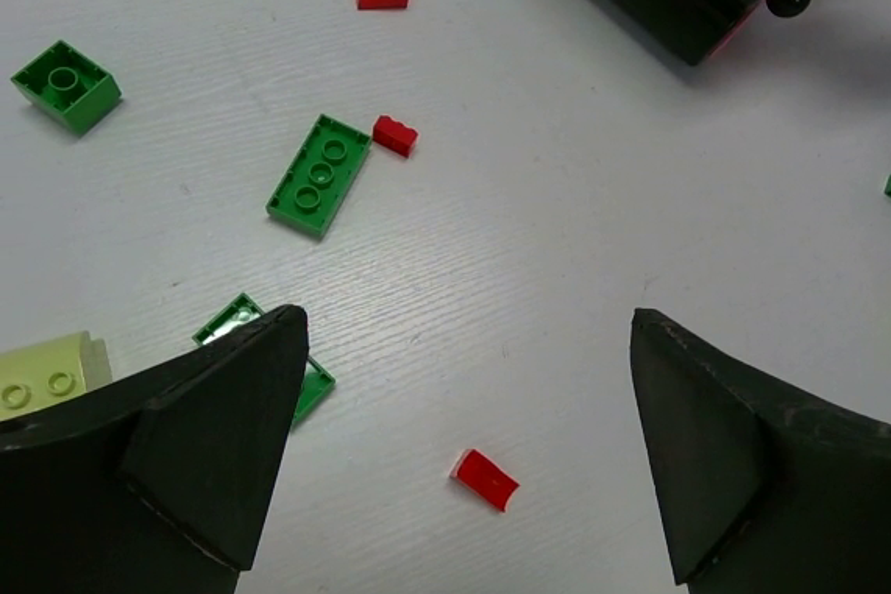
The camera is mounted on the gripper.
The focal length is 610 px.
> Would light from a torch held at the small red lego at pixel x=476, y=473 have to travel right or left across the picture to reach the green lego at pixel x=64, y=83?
left
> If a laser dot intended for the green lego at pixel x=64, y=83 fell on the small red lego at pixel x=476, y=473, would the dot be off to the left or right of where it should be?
right
